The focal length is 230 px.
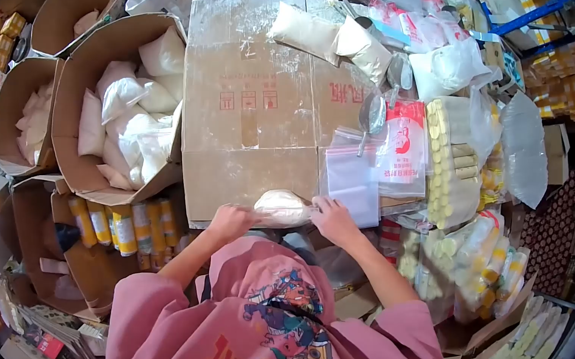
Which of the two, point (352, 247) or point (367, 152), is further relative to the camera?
point (367, 152)

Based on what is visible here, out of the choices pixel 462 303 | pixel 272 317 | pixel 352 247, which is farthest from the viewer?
pixel 462 303

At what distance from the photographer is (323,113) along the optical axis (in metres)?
0.805

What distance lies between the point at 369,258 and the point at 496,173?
1219mm

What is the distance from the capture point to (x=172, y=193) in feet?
3.564

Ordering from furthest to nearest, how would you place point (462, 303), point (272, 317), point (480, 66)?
point (462, 303), point (480, 66), point (272, 317)

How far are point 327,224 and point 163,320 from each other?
1.288 ft

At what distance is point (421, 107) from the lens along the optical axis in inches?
32.16

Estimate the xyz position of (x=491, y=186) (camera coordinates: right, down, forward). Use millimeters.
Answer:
(1160, 66, 941)

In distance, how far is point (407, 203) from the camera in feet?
3.011

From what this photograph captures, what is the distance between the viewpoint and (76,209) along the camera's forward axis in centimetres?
72.7

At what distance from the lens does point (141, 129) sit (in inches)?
35.63

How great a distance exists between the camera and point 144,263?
1.216 m

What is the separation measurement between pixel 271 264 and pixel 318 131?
1.586 ft

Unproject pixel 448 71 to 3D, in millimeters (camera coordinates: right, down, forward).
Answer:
(695, -442, 734)

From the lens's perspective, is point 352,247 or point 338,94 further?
point 338,94

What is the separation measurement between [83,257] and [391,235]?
176.7cm

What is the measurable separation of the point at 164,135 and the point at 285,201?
68.8 centimetres

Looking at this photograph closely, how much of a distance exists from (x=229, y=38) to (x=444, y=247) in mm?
1293

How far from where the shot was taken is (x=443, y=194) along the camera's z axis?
0.835 metres

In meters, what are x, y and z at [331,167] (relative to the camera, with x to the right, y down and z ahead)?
(0.155, -0.041, 0.819)

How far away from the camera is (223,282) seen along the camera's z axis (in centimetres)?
47.8
